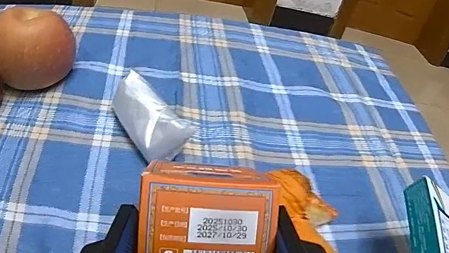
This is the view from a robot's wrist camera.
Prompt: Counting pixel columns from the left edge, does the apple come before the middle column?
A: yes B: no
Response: A

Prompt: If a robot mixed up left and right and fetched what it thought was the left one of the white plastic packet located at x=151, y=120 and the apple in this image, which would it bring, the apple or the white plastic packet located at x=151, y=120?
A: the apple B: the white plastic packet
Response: B

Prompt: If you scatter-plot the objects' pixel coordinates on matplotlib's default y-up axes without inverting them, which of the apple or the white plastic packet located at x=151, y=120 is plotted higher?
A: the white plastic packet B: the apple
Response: A

